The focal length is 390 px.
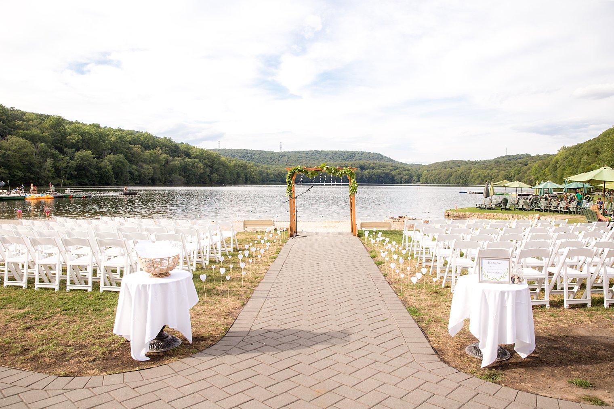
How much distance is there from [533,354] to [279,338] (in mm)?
2505

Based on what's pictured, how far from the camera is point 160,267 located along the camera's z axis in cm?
363

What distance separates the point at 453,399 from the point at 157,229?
6475 millimetres

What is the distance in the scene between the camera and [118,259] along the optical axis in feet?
20.8

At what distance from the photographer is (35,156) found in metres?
63.3

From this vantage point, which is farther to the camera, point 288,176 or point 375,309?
point 288,176

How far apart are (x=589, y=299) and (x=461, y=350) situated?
2.78 meters

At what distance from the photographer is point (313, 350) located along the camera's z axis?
3785 mm

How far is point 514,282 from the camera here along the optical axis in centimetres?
364

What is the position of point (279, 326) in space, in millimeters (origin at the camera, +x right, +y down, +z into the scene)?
(-315, 1393, 4438)

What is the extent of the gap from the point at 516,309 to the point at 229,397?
8.30ft

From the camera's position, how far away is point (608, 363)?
3596 millimetres

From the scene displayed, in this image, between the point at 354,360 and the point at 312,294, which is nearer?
the point at 354,360

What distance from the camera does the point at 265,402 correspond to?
9.40 ft

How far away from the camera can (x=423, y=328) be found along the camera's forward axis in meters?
4.45

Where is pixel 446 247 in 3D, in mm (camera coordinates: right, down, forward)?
(2968, 908, 8266)

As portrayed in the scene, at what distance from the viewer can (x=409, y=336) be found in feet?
13.5

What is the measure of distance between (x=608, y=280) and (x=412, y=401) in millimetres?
4220

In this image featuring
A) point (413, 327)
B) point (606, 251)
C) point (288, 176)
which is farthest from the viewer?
point (288, 176)

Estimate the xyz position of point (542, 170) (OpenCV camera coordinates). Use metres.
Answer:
(47.49, -6.93, 78.69)

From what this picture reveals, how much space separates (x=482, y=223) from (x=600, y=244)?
518 centimetres

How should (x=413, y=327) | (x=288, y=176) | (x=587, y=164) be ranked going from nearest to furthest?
1. (x=413, y=327)
2. (x=288, y=176)
3. (x=587, y=164)

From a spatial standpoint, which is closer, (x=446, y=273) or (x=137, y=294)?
(x=137, y=294)
